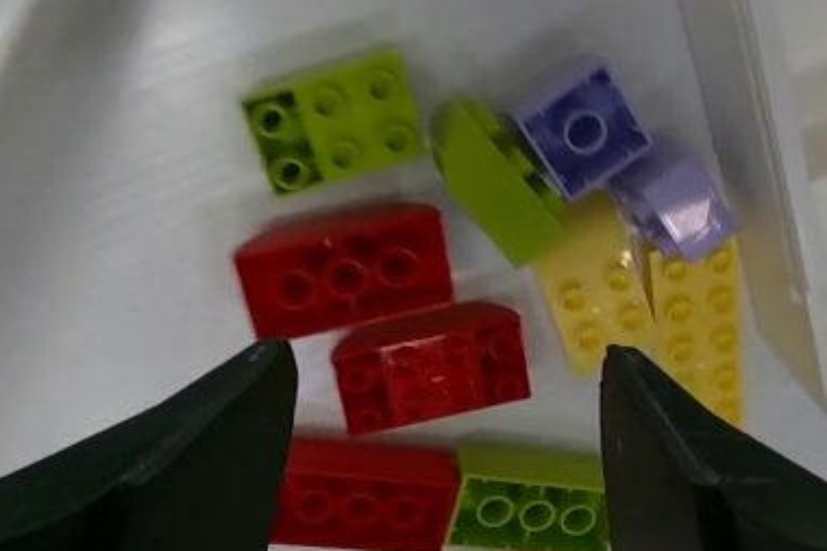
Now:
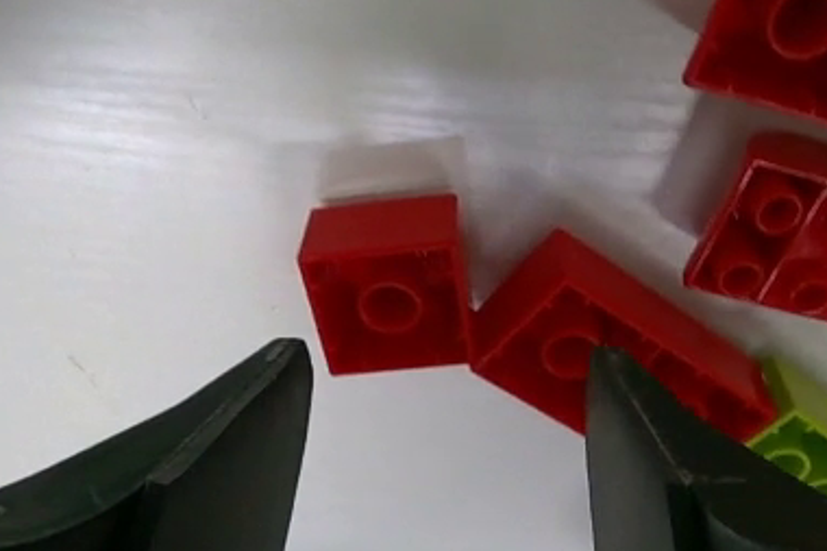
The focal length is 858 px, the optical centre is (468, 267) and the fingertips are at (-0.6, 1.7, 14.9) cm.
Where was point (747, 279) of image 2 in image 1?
[371, 420]
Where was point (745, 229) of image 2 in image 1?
[350, 395]
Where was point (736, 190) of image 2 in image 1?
[332, 378]
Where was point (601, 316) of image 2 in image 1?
[318, 477]
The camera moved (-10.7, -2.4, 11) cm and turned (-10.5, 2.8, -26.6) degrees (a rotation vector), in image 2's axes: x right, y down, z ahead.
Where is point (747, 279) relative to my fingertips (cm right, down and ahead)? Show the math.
In image 1: (371, 420)
Lens distortion: small
With the camera's turn undone = (371, 420) rotated by (10.5, -2.8, 26.6) degrees = (308, 198)
Shift in x = 308 - 747 = -439 px
Pixels from centre = 308 - 468 = -160 px
Depth = (focal length * move right - pixels from centre * move ahead) / shift = (858 * (-10.7) - (-160) * 11) / (-439) = (-9180.6 - (-1760)) / (-439) = -7420.6 / (-439) = 16.9 cm
Right of the camera = (x - centre x) * depth / focal length = (747 - 468) * 16.9 / 858 = 5.5 cm
Down from the camera = (y - centre y) * depth / focal length = (279 - 267) * 16.9 / 858 = 0.2 cm
Offset = (right, down, depth) - fingertips = (5.5, 0.2, 16.9) - (-0.6, 1.7, 14.9) = (6.1, -1.5, 2.0) cm
Between the fingers? no
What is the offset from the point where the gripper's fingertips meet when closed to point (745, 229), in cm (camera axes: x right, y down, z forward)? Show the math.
In image 1: (350, 395)
Lens distortion: small
With the camera's turn undone = (350, 395) rotated by (10.5, -2.8, 26.6) degrees = (300, 167)
Shift in x = 300 - 745 = -445 px
Pixels from centre = 300 - 468 = -168 px
Depth = (focal length * move right - pixels from centre * move ahead) / shift = (858 * (-10.7) - (-168) * 11) / (-445) = (-9180.6 - (-1848)) / (-445) = -7332.6 / (-445) = 16.5 cm
Right of the camera = (x - centre x) * depth / focal length = (745 - 468) * 16.5 / 858 = 5.3 cm
Down from the camera = (y - centre y) * depth / focal length = (229 - 267) * 16.5 / 858 = -0.7 cm
Offset = (right, down, depth) - fingertips = (5.3, -0.7, 16.5) - (-0.6, 1.7, 14.9) = (5.9, -2.4, 1.6) cm
Between the fingers? no
